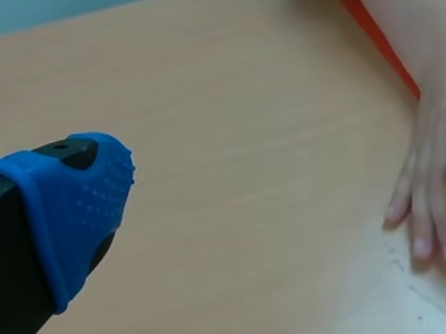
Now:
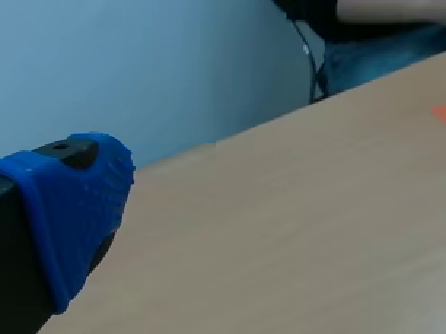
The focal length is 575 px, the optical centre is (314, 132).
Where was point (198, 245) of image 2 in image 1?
[81, 104]
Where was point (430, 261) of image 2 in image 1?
[307, 139]
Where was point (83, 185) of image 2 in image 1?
on the gripper
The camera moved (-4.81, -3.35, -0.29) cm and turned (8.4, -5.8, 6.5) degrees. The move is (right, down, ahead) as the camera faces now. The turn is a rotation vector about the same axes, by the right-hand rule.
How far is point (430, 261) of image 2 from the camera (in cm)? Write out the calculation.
Same point in image 1: (307, 139)
Lens distortion: small
Without the rotation = (307, 139) rotated by (-8.4, 5.8, -6.5) degrees = (371, 222)
Shift in x = 371 − 430 = -59 px
Pixels from centre = 371 − 314 = 57 px
Depth = (focal length × move right − pixels from centre × move ahead) / shift = (575 × (-4.81) − 57 × (-0.29)) / (-59) = (-2765.75 − (-16.53)) / (-59) = -2749.22 / (-59) = 46.6 cm
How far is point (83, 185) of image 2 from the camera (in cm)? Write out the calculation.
Same point in image 1: it moves with the camera, so can't triangulate
Depth by eye ≈ 9.7 cm
